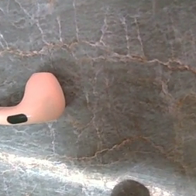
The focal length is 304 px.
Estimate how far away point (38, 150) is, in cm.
11.4
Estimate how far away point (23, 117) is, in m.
0.095
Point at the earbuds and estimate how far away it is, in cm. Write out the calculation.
Pixel: (27, 103)
Endpoints: (3, 125), (60, 86)
Span in the image = √((60 - 3)² + (125 - 86)²) = 69 px
Real span ≈ 2.3 cm
Depth = focal length · real span / span in the image = 304 · 2.3 / 69 = 10.1 cm
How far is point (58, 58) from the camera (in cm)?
10.4
